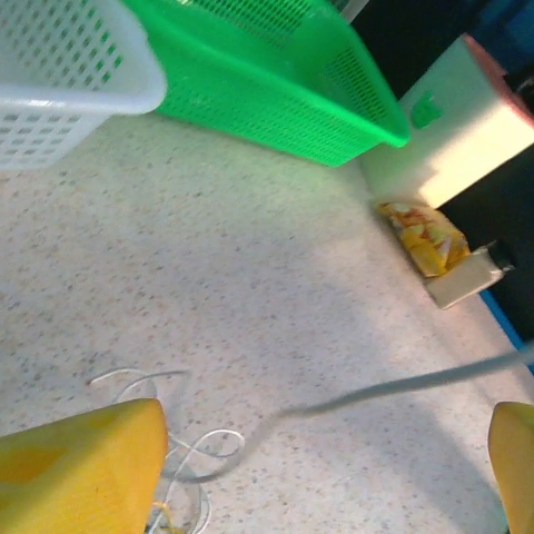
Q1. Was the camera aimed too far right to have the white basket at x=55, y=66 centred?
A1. yes

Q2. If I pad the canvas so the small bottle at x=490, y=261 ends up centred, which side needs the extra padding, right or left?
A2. right

